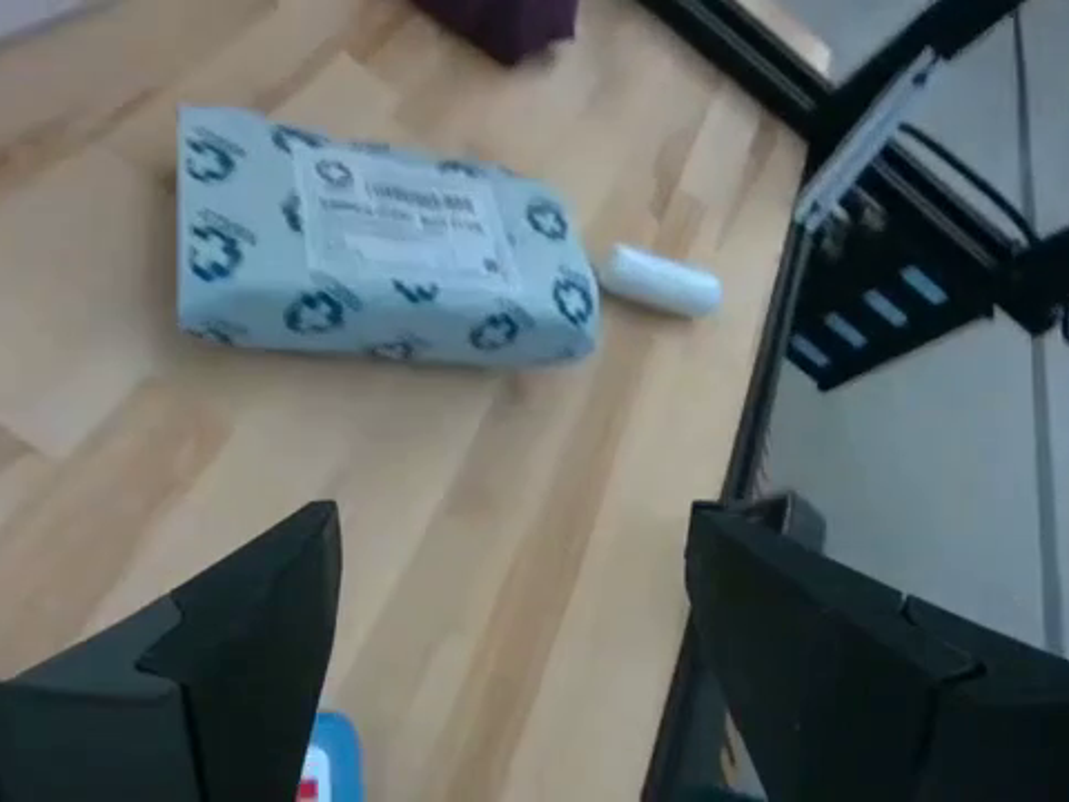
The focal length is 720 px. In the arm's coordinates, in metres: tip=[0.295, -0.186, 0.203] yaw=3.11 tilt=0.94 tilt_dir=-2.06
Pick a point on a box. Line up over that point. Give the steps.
Box: pixel (324, 767)
Going straight down, the gripper lands at: (199, 670)
Gap right in the picture ≈ 0.036 m
Gap up in the picture ≈ -0.032 m
Picture right, in the arm's axes = (cos(yaw), sin(yaw)) = (cos(3.11), sin(3.11)) = (-1.000, 0.032)
Picture up, in the arm's axes = (-sin(yaw), cos(yaw)) = (-0.032, -1.000)
Move = gap right * picture right + gap up * picture up = 0.036 * (-1.000, 0.032) + (-0.032) * (-0.032, -1.000) = (-0.035, 0.033) m
New position = tip + move = (0.295, -0.186) + (-0.035, 0.033) = (0.260, -0.153) m
Length of the move = sqrt((-0.035)^2 + 0.033^2) = 0.048 m
Lined up already (within 0.02 m)? 0.048 >= 0.02, so no
